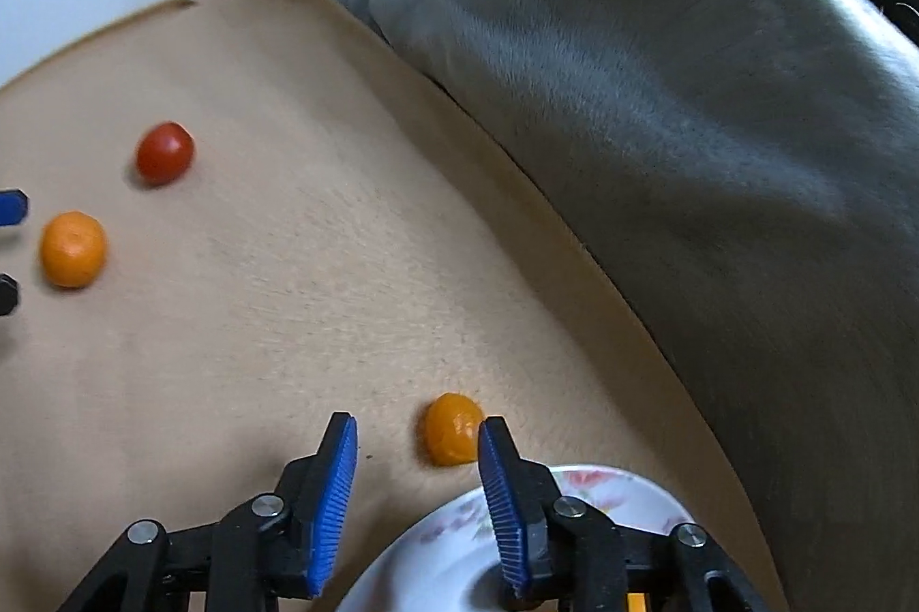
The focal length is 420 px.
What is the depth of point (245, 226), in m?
0.182
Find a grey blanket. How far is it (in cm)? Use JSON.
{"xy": [716, 94], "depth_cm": 9.8}
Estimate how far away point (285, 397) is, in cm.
16.0
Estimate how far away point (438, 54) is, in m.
0.186
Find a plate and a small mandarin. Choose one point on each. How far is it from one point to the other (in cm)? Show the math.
Plate: at (450, 544), depth ≈ 13.0 cm
Small mandarin: at (452, 428), depth ≈ 15.0 cm
Difference across the image ≈ 3.8 cm
Depth difference = 15.0 − 13.0 = 2.0 cm
Distance = √(difference across the image² + depth difference²) = √(3.8² + 2.0²) = 4.3 cm
